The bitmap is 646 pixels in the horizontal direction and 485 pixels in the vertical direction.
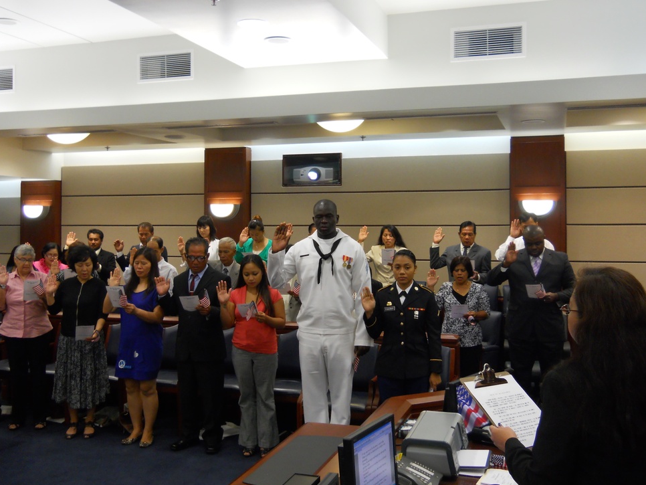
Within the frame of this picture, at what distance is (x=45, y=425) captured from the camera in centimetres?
514

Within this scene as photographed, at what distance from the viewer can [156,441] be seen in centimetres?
473

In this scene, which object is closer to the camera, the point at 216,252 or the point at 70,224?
the point at 216,252

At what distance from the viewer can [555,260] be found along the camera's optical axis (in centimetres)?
471

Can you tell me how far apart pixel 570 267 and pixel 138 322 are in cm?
331

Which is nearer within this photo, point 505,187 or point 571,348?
point 571,348

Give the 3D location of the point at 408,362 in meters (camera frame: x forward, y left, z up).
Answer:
(3.62, -0.51, -0.71)

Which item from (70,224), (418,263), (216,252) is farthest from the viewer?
(70,224)

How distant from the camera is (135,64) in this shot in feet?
21.6

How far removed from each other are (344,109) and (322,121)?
0.54 m

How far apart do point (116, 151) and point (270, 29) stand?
5135mm

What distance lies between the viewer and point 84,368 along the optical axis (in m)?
4.81

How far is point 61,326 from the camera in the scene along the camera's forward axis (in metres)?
5.04

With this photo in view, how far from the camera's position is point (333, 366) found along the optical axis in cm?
381

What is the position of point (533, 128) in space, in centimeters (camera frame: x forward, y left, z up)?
(669, -232, 125)

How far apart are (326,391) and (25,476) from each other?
212 centimetres

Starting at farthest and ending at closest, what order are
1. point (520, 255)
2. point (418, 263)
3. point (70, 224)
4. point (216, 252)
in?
point (70, 224), point (418, 263), point (216, 252), point (520, 255)

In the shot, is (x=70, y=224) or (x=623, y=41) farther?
(x=70, y=224)

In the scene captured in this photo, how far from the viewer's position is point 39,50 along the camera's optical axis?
7007 millimetres

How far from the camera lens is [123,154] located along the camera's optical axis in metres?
9.06

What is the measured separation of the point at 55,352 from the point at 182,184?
12.0 ft

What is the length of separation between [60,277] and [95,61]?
8.37ft

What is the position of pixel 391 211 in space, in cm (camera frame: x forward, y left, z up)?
(792, -89, 41)
